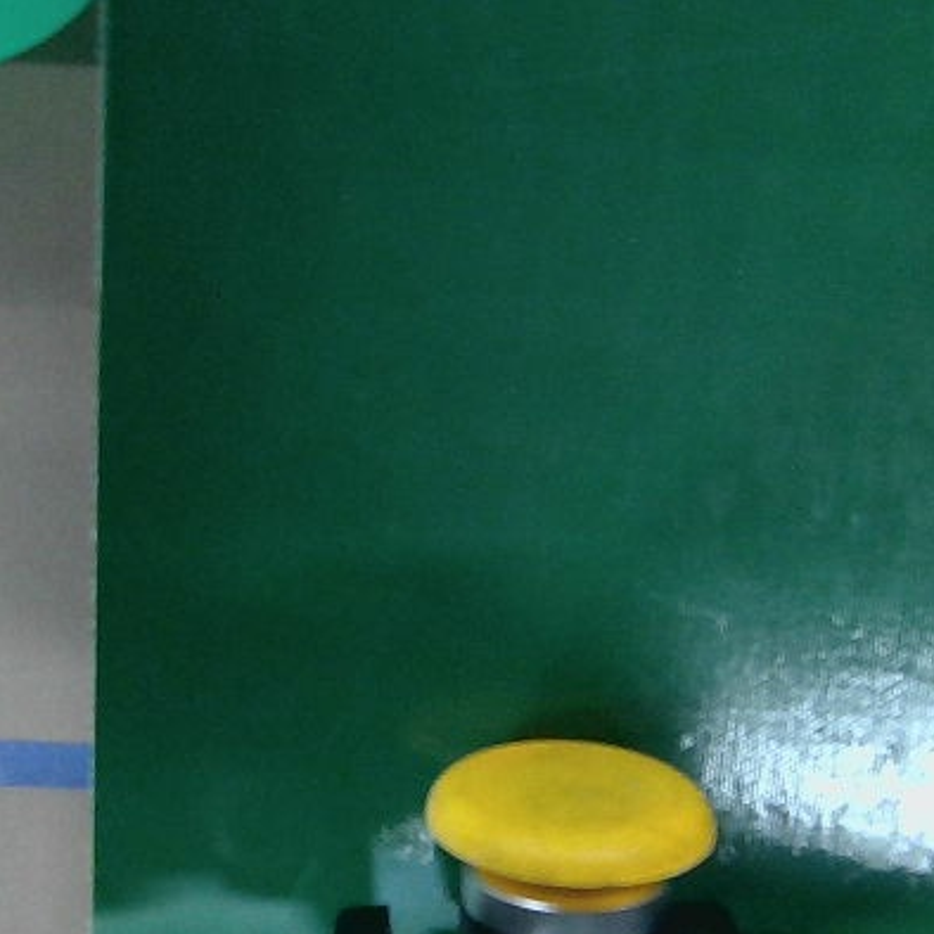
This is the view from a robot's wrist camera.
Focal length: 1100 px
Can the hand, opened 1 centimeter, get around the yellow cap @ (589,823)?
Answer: No.
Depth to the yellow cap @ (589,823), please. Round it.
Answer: About 6 inches.
